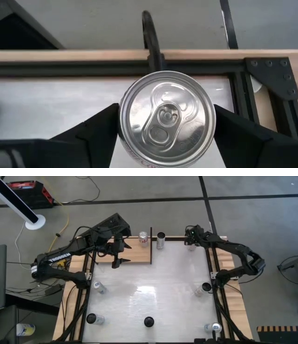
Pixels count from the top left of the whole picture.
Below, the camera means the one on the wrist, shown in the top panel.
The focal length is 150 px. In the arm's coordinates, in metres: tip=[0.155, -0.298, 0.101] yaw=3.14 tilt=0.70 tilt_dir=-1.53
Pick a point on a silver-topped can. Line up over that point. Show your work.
Silver-topped can: at (167, 116)
Where the gripper would land: (165, 110)
Error right in the image ≈ 0.000 m
Error up in the image ≈ -0.007 m
Image right, in the arm's axes = (cos(yaw), sin(yaw)) = (cos(3.14), sin(3.14)) = (-1.000, 0.002)
Image up, in the arm's axes = (-sin(yaw), cos(yaw)) = (-0.002, -1.000)
Move = error right × image right + error up × image up = 0.000 × (-1.000, 0.002) + (-0.007) × (-0.002, -1.000) = (0.000, 0.007) m
Goal = tip + move = (0.155, -0.298) + (0.000, 0.007) = (0.155, -0.291) m
Distance to move = √(0.000² + 0.007²) = 0.007 m
Already lined up (within 0.02 m)? 0.007 < 0.02, so yes
